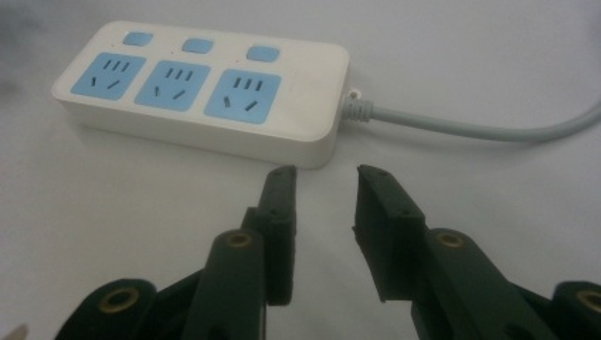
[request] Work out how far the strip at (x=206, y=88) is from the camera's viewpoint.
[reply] 16.9 centimeters
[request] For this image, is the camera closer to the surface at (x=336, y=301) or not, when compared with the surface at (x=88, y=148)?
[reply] yes
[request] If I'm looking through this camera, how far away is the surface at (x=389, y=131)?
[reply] 18.4 centimeters
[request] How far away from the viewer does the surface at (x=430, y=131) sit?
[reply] 18.2 centimeters
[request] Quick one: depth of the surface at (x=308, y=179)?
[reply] 17.3 centimeters
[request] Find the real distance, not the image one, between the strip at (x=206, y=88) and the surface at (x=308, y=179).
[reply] 7.5 centimeters
